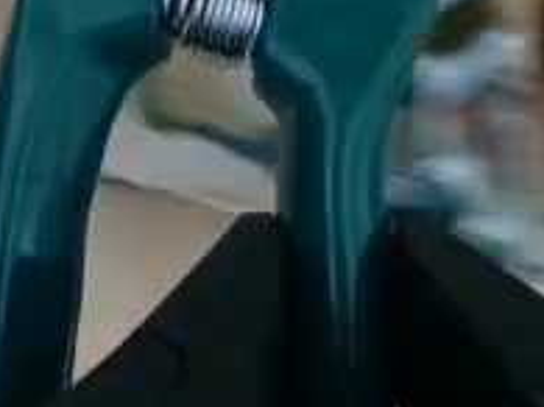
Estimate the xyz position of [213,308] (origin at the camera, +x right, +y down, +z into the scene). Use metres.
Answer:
(-0.005, 0.009, 0.080)

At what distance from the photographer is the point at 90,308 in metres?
0.28

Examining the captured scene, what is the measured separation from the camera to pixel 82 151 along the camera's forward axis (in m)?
0.10

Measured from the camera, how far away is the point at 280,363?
8.4 cm

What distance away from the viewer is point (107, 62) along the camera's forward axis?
0.342ft

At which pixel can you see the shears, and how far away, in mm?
(221, 6), 107 mm

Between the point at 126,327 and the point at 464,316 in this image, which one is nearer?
the point at 464,316

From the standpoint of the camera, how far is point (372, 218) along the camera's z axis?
100mm

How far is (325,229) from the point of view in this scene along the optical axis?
0.10 metres

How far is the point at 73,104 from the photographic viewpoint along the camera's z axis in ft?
0.34

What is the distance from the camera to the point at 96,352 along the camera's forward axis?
0.922 feet

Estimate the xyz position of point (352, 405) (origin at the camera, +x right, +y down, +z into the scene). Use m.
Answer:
(0.008, 0.020, 0.096)

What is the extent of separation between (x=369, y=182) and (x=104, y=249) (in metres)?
0.20

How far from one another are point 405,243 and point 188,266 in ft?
0.67

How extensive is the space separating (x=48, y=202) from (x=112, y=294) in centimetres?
18.8

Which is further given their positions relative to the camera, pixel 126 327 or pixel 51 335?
pixel 126 327

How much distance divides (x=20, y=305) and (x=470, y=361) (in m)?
0.05
